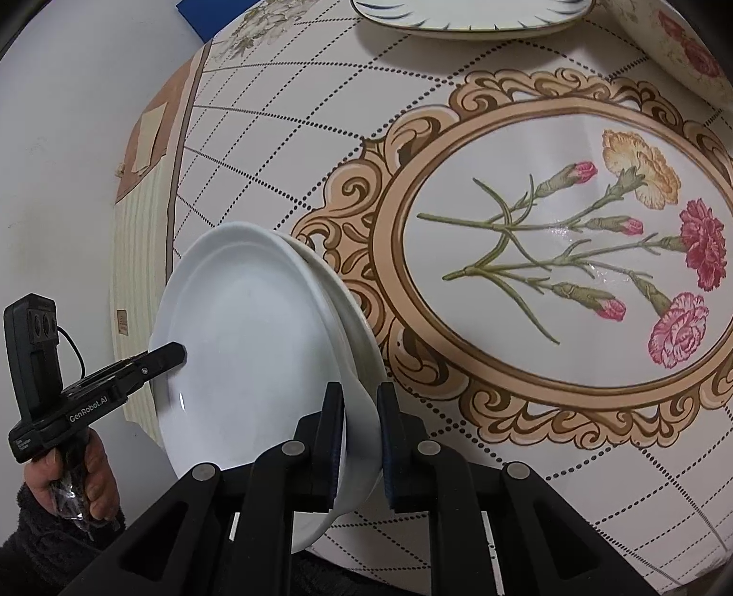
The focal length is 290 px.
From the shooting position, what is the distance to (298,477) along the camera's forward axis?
0.068m

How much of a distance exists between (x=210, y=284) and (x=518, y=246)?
19.3cm

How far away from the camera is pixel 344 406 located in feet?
0.350

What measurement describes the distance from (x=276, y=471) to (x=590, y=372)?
0.475 feet

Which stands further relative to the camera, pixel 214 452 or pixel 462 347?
pixel 214 452

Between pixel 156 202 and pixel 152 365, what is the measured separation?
27.3cm

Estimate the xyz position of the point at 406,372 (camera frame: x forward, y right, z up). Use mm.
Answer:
(161, 23, -42)

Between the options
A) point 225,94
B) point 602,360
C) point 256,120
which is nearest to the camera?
point 602,360

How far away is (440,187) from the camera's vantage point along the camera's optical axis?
0.148m

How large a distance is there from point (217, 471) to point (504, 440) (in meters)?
0.140

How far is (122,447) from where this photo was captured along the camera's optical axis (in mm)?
431

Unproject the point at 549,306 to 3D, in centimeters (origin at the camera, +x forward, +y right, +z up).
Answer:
(12.4, 9.0, -0.3)

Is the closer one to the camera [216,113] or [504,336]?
[504,336]

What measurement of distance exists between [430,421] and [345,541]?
0.505 ft

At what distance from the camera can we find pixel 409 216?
157 mm

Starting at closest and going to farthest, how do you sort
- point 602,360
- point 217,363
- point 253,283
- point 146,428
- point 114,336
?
point 602,360
point 253,283
point 217,363
point 146,428
point 114,336

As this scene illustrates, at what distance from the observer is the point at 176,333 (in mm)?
201

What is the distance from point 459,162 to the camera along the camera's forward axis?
0.142 m

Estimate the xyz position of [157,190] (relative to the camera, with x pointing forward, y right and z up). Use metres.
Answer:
(0.323, -0.297, 0.160)

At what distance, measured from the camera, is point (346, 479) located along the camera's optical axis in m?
0.106

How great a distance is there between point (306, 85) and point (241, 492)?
261mm

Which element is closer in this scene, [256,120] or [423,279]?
[423,279]

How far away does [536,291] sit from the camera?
127 millimetres
